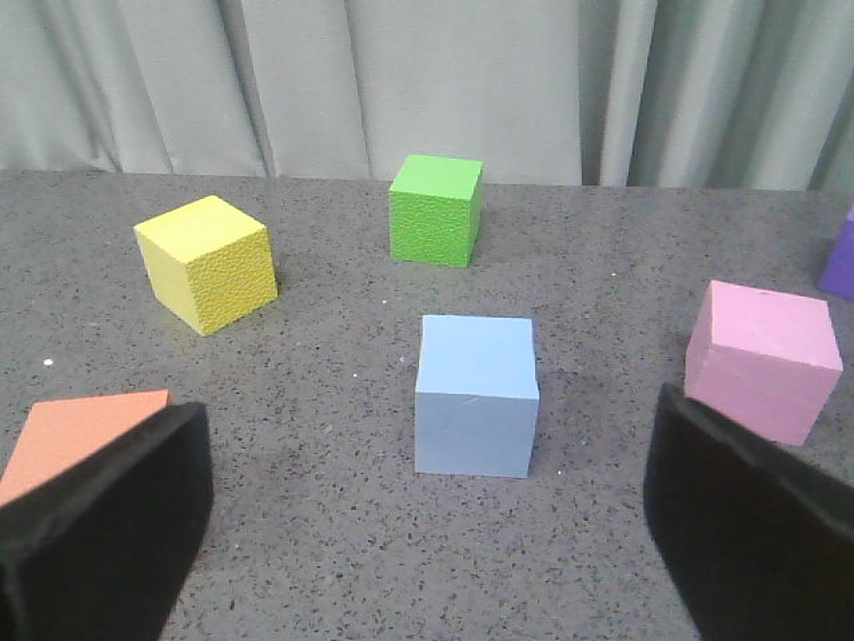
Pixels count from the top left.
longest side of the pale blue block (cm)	8.2
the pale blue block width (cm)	5.8
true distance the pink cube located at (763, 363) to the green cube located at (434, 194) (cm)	23.6
